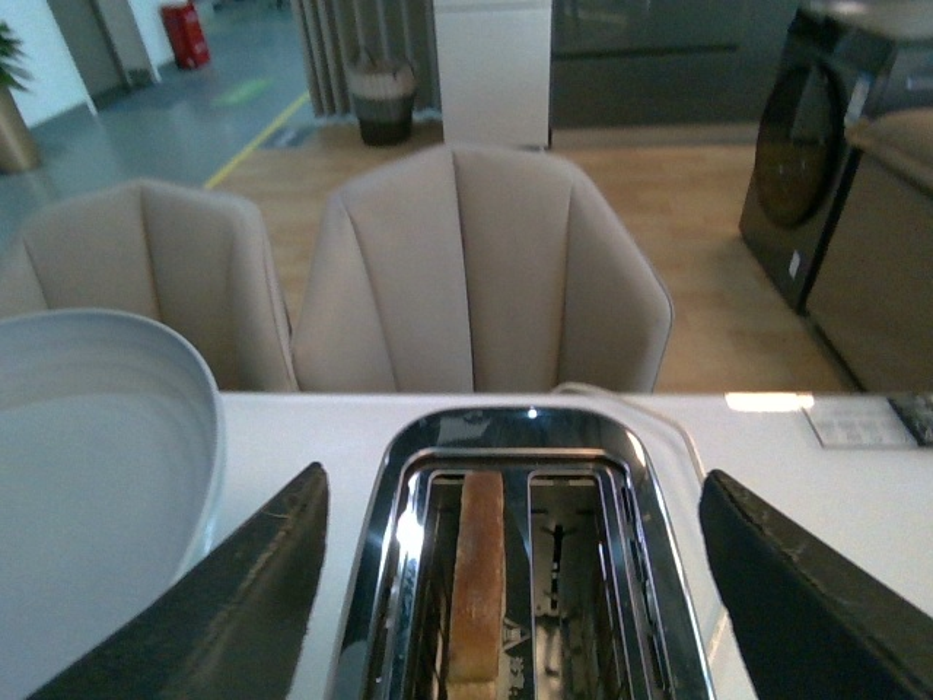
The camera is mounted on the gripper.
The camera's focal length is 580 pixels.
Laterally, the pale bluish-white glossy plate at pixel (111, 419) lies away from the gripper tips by 14 centimetres left.
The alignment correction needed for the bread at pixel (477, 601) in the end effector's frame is 0 centimetres left and 13 centimetres down.
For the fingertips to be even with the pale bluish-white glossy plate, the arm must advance 10 centimetres.
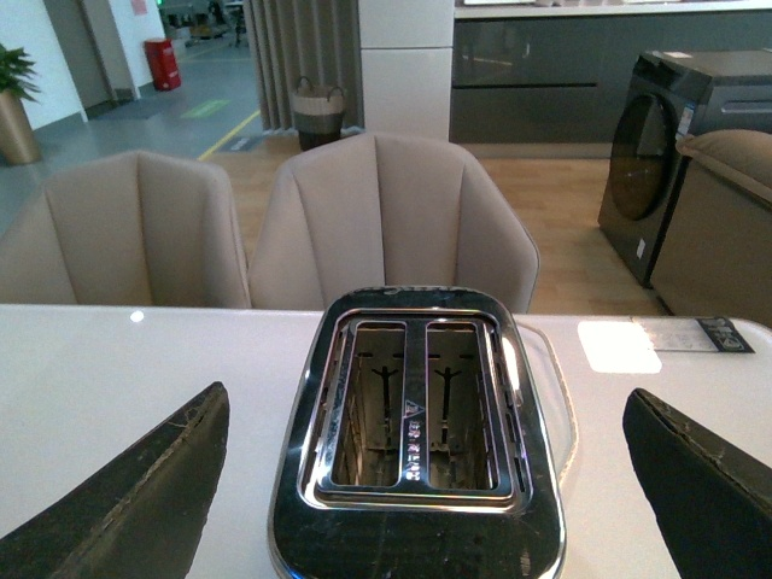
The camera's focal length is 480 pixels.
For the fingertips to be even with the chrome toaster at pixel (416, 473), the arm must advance 10 centimetres.
